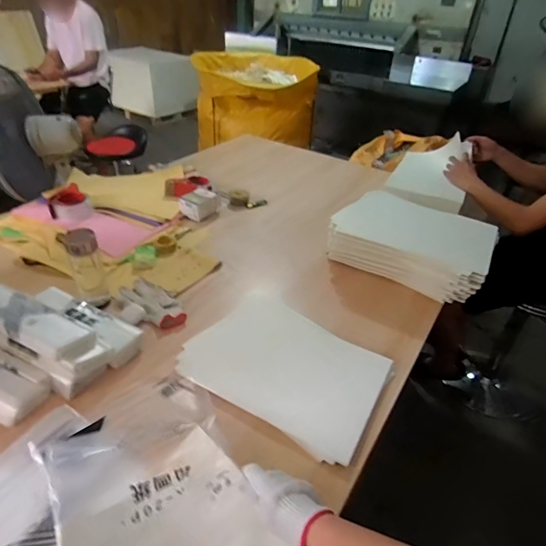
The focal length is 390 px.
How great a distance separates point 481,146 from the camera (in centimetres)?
140.0

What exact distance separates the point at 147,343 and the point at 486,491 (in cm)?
143.6

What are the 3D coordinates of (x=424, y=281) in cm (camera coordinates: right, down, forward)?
(37.3, 2.2, 96.9)

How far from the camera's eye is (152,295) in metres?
0.96

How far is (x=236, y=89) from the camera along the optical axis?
2.28 metres

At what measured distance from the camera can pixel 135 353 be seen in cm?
82.4

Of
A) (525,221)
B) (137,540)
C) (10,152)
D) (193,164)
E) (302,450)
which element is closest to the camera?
(137,540)

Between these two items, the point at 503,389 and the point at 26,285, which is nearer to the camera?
the point at 26,285

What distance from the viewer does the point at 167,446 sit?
1.936 feet

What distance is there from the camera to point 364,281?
3.407 feet

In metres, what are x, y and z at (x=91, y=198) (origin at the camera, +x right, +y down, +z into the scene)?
(-0.601, -0.248, 1.303)

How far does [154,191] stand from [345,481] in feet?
3.61

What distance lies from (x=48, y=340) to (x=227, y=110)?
215.7 cm

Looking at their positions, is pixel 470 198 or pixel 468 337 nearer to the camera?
pixel 470 198

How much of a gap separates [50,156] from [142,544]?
1245 mm

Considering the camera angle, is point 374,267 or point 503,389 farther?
point 503,389

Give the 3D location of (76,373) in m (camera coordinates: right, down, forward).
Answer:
(-0.351, 0.179, 0.701)

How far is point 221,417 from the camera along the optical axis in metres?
0.71

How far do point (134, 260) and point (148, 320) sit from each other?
0.25 m

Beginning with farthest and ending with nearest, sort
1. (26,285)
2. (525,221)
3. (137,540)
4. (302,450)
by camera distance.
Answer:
(525,221) → (26,285) → (302,450) → (137,540)

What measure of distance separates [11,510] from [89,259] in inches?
17.66

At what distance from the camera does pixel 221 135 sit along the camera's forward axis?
253.4 centimetres

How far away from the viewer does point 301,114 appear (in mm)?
2567
